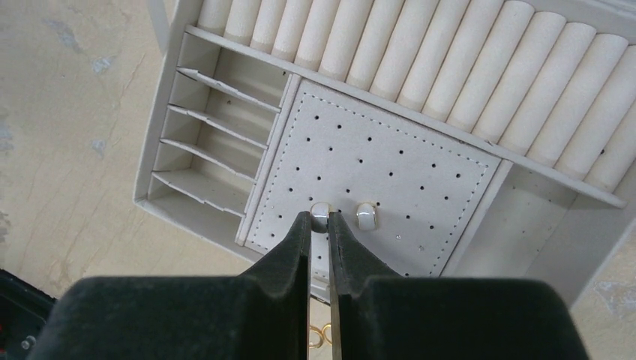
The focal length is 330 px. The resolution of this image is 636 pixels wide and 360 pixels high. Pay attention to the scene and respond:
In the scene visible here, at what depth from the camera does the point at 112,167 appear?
28.5cm

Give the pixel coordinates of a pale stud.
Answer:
(320,211)

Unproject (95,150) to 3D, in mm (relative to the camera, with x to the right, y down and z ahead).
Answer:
(-202, -31, 285)

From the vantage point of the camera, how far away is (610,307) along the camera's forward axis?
21.9 centimetres

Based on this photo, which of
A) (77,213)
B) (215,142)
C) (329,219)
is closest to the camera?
(329,219)

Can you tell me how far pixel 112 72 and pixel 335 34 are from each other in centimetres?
21.1

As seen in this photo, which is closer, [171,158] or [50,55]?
[171,158]

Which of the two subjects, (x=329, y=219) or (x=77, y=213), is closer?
(x=329, y=219)

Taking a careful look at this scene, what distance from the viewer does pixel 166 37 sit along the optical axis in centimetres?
15.6

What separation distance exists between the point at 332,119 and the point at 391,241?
6.8 centimetres

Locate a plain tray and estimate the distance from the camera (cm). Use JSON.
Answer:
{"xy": [525, 217], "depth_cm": 17.9}

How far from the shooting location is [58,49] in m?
0.272

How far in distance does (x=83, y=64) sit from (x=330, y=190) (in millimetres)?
250

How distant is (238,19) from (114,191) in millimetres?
212

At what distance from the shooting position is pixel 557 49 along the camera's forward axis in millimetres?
139

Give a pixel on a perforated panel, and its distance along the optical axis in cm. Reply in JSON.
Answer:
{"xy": [390, 150], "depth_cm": 15.7}

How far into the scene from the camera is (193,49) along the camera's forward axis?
0.563ft

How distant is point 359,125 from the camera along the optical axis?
0.518 feet

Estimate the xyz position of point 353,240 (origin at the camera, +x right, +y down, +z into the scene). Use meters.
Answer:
(0.010, 0.018, 0.107)

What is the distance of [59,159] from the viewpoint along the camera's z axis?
0.296m
